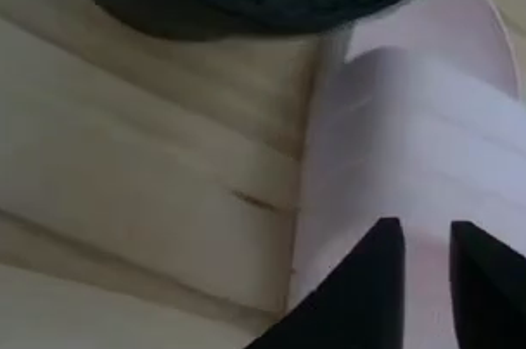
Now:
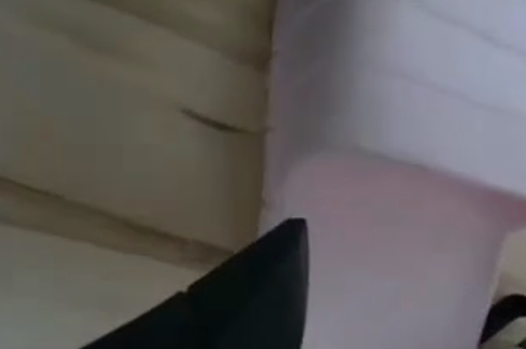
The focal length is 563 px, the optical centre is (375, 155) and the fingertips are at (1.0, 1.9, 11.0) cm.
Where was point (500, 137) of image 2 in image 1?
[498, 218]
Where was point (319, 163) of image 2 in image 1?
[347, 238]
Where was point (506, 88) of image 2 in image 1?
[501, 178]
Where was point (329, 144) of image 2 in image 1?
[360, 225]
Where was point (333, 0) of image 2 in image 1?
[362, 107]
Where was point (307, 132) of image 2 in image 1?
[339, 212]
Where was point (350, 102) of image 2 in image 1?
[377, 191]
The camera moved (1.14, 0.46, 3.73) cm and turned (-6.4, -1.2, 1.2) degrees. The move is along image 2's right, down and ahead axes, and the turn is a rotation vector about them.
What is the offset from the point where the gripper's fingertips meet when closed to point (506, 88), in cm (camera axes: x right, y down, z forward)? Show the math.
Match in image 1: (501, 178)
Lens distortion: small
With the camera's turn undone = (501, 178) rotated by (6.4, 1.2, -1.2) degrees = (514, 112)
Parallax in y = 112 - 88 = 24 px
Pixels from centre = 112 - 155 = -43 px
Depth = (focal length × move down - pixels from centre × move ahead) / parallax = (563 × 0.46 - (-43) × 3.73) / 24 = (258.98 - (-160.39)) / 24 = 419.37 / 24 = 17.5 cm
Right of the camera = (x - centre x) × depth / focal length = (506 - 375) × 17.5 / 563 = 4.1 cm
Down from the camera = (y - centre y) × depth / focal length = (88 - 155) × 17.5 / 563 = -2.1 cm
Offset = (right, down, depth) - fingertips = (4.1, -2.1, 17.5) - (1.0, 1.9, 11.0) = (3.1, -4.0, 6.5) cm
Between the fingers? no
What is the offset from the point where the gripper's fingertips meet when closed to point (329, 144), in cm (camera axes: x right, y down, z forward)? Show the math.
Match in image 1: (360, 225)
Lens distortion: small
With the camera's turn undone = (360, 225) rotated by (6.4, 1.2, -1.2) degrees = (373, 162)
Parallax in x = 373 - 329 = 44 px
Pixels from centre = 373 - 375 = -2 px
Depth = (focal length × move right - pixels from centre × move ahead) / parallax = (563 × 1.14 - (-2) × 3.73) / 44 = (641.82 - (-7.46)) / 44 = 649.28 / 44 = 14.8 cm
Right of the camera = (x - centre x) × depth / focal length = (329 - 375) × 14.8 / 563 = -1.2 cm
Down from the camera = (y - centre y) × depth / focal length = (144 - 155) × 14.8 / 563 = -0.3 cm
Offset = (right, down, depth) - fingertips = (-1.2, -0.3, 14.8) - (1.0, 1.9, 11.0) = (-2.2, -2.2, 3.8) cm
Between the fingers? no
